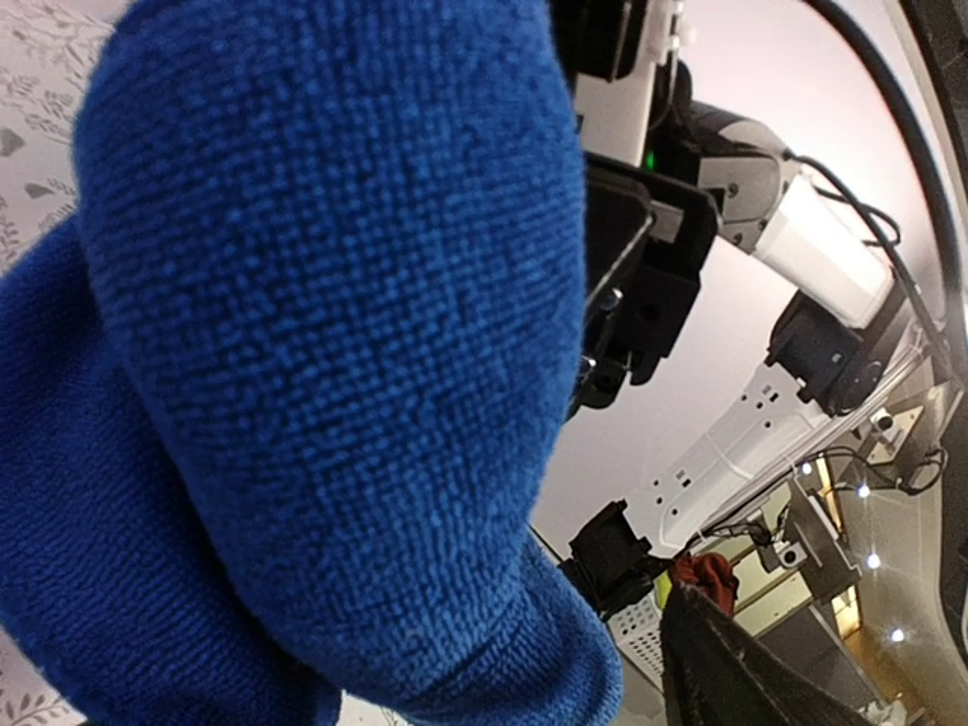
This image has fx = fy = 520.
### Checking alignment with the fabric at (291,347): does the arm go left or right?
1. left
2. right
1.

